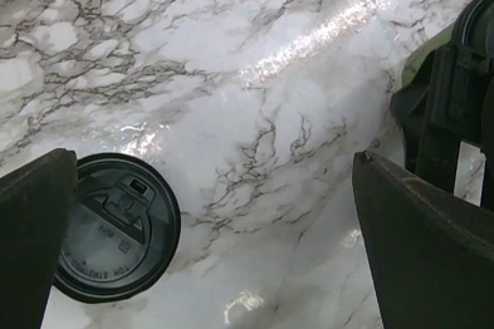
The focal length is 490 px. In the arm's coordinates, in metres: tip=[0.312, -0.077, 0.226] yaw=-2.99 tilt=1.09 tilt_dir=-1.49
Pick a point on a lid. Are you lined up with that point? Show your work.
Lid: pixel (122, 236)
Spot straight below the gripper: (189, 185)
Offset right in the image ≈ -0.043 m
Offset up in the image ≈ -0.033 m
Image right, in the arm's axes = (cos(yaw), sin(yaw)) = (cos(-2.99), sin(-2.99)) = (-0.989, -0.151)
Image up, in the arm's axes = (-sin(yaw), cos(yaw)) = (0.151, -0.989)
Move = offset right · image right + offset up · image up = -0.043 · (-0.989, -0.151) + (-0.033) · (0.151, -0.989) = (0.038, 0.039) m
New position = tip + move = (0.312, -0.077) + (0.038, 0.039) = (0.350, -0.038) m
Length of the move = √(0.038² + 0.039²) = 0.054 m
Lined up (within 0.02 m)? 0.054 ≥ 0.02, so no
